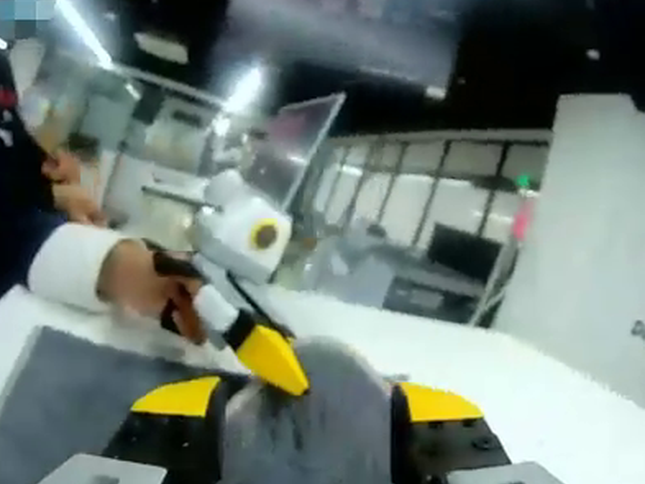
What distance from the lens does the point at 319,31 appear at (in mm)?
633

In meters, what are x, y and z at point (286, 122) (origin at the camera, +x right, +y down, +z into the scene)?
(-0.079, -0.271, 0.752)

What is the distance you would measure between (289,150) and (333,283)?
2.002 m

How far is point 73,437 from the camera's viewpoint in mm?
141

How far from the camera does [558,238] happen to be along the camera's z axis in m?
2.241

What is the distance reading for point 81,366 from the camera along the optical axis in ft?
0.673

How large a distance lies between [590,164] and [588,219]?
43.3 cm

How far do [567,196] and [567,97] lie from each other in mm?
878

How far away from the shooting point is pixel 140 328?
307 millimetres

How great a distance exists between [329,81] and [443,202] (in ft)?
12.878

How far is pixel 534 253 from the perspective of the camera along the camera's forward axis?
7.838 ft

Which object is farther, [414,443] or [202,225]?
[202,225]

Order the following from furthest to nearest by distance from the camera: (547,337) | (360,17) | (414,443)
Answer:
(547,337)
(360,17)
(414,443)

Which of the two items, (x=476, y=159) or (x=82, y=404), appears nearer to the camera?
(x=82, y=404)

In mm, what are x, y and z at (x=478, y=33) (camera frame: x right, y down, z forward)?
(1301, -1661, 2251)

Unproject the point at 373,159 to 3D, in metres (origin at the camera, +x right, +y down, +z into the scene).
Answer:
(0.846, -1.337, 5.566)

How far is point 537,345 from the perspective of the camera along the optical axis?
220.5cm

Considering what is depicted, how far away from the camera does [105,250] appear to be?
0.976 ft

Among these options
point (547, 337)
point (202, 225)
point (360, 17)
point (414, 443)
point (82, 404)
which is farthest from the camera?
point (547, 337)

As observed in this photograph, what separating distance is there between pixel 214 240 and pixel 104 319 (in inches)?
5.94

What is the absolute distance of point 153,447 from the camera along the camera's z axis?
0.218ft

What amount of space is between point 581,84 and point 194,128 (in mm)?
4275

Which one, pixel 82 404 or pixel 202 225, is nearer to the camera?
pixel 82 404
